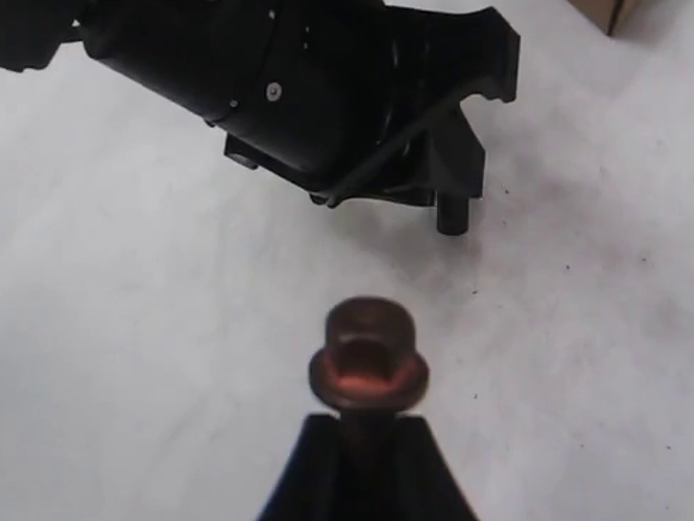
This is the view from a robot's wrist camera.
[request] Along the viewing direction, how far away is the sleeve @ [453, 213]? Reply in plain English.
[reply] 12.5 in, roughly.
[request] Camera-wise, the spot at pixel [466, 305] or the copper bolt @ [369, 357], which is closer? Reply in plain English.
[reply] It's the copper bolt @ [369, 357].
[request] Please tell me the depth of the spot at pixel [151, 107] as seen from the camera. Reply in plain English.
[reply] Depth: 15.0 in.
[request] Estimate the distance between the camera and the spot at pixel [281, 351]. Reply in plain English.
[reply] Estimated at 13.4 in.
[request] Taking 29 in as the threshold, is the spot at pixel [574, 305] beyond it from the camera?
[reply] no
